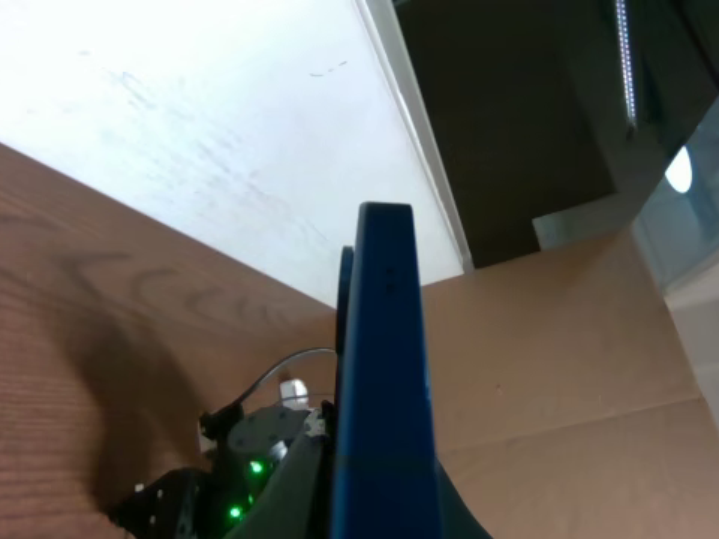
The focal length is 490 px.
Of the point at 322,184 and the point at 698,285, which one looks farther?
the point at 698,285

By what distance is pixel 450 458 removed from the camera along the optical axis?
1158 mm

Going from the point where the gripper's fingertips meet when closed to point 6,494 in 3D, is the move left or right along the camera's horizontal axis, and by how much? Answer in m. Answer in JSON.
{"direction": "left", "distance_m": 0.271}

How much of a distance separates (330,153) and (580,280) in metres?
0.798

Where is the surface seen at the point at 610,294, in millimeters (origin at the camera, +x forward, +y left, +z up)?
(1111, -580, -57)

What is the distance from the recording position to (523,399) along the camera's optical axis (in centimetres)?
113.2

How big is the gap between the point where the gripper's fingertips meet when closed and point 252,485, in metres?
0.292

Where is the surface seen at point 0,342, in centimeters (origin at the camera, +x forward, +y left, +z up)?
(40.4, 29.7, -6.0)

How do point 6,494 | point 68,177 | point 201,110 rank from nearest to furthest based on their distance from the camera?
point 6,494 < point 201,110 < point 68,177

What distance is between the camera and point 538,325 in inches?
45.46

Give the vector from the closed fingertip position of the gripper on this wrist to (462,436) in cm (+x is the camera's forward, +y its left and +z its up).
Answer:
(106.4, -24.6, -36.6)

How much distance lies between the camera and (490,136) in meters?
0.734

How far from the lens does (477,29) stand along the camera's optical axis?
0.526 m

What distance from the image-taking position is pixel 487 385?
3.827ft

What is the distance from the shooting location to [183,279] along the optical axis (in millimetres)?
684

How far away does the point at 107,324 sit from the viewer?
524 millimetres

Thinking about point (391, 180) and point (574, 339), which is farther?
point (574, 339)

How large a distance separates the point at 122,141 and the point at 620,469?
111.9 cm

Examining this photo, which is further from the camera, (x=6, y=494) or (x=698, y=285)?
(x=698, y=285)

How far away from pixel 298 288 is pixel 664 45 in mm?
783

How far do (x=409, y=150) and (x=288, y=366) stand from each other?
0.498 meters

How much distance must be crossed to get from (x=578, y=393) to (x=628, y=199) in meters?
0.450

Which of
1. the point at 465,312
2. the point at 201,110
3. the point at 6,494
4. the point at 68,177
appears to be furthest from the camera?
the point at 465,312

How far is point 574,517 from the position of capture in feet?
3.419

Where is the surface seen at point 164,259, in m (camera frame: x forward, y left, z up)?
(0.654, 0.261, 0.013)

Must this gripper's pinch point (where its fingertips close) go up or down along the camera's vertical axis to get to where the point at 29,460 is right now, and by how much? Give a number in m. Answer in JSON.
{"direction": "down", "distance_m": 0.122}

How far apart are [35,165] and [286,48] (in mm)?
285
